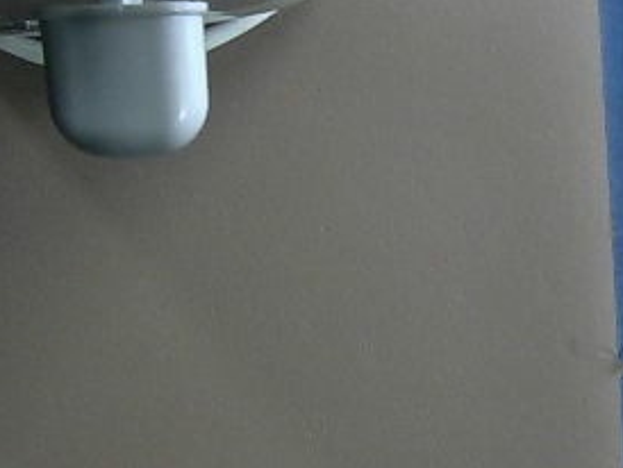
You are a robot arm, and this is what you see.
Question: Can you tell how far the surface at (621, 455) is from the camera?
(A) 32.4 cm (B) 15.7 cm
Answer: A

Question: Work out how far the surface at (621, 455) is from the surface at (424, 328).
(A) 12.9 cm (B) 7.4 cm
Answer: B

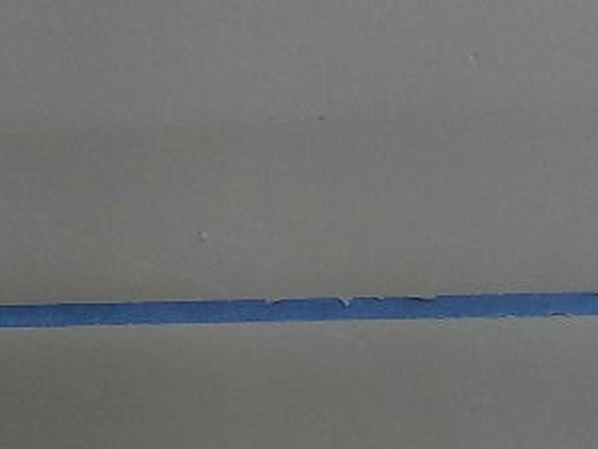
Question: Can you tell how far the surface at (152, 80) is from the camera?
(A) 79.1 cm (B) 40.9 cm (C) 10.9 cm (D) 21.1 cm
Answer: B

Question: Work out how far the surface at (385, 42) is from the surface at (495, 90).
(A) 5.0 cm (B) 2.6 cm
Answer: A

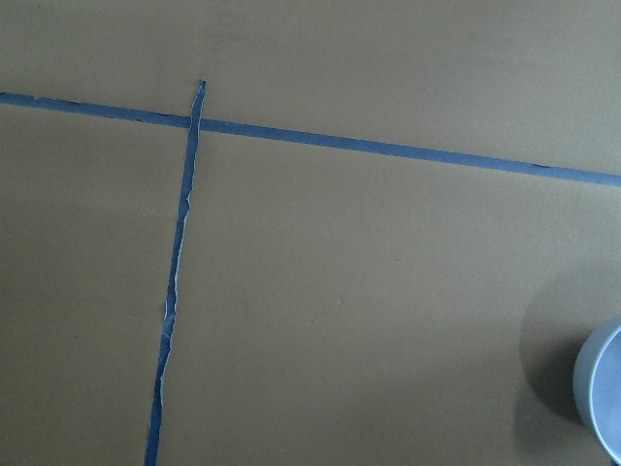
Question: Can you tell how far the surface at (61, 388) is from the camera?
(A) 37.4 cm (B) 82.2 cm (C) 55.5 cm
Answer: A

Question: Work out how far the surface at (61, 388) is from the surface at (370, 265).
(A) 27.8 cm (B) 17.2 cm
Answer: A

